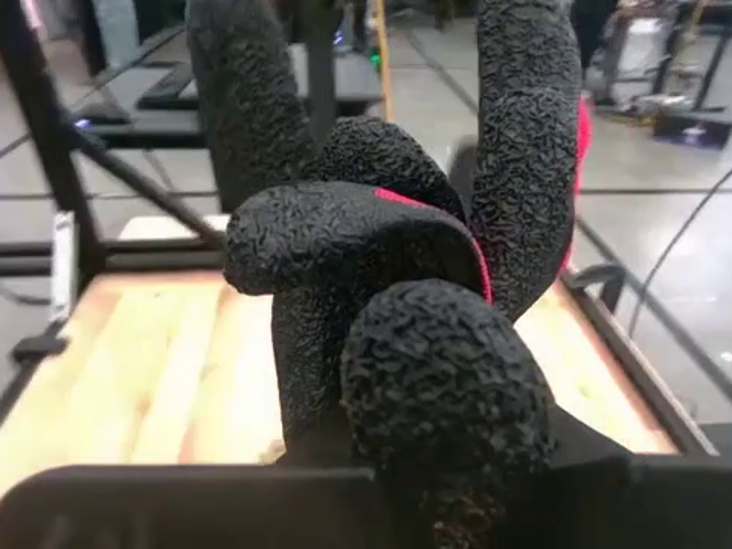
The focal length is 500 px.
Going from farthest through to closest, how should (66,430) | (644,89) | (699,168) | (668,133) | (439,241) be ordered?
(644,89)
(668,133)
(699,168)
(66,430)
(439,241)

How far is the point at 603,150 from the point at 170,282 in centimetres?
381.7

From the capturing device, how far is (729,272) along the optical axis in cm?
240.9

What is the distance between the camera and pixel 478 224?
0.09 m

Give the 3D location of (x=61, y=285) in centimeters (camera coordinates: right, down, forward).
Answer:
(-42.1, 1.6, 69.3)

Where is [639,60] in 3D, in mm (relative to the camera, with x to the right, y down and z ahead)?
(2732, -2137, 4811)

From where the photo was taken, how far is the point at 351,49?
1.50 meters

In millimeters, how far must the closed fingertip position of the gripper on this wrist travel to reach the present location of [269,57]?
77

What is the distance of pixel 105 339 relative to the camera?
653 mm

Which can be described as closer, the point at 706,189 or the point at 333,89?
the point at 333,89

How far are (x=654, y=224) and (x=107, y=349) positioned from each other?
298.5 centimetres

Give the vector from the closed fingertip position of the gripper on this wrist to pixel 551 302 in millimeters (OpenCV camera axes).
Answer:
(265, 23, 625)

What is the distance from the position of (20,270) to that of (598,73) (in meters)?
5.37

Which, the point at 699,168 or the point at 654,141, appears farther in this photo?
the point at 654,141

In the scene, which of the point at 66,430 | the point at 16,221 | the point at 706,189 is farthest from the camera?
the point at 706,189

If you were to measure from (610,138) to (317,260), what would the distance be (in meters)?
4.56

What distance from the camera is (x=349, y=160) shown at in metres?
0.10

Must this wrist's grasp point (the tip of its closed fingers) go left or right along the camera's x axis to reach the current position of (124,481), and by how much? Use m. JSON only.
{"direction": "left", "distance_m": 0.031}

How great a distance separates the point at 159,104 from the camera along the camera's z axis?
1.25m

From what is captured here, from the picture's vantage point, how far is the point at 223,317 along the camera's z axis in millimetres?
691

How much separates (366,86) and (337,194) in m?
1.22

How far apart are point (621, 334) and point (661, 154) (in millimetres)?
3778

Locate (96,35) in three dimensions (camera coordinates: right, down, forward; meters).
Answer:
(-2.533, -2.251, 4.711)

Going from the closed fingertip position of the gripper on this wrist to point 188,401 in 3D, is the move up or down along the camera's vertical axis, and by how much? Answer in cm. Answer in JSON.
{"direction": "down", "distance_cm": 12.7}

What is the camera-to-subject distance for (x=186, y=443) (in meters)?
0.52

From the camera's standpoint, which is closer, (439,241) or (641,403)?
(439,241)

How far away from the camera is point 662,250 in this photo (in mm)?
2569
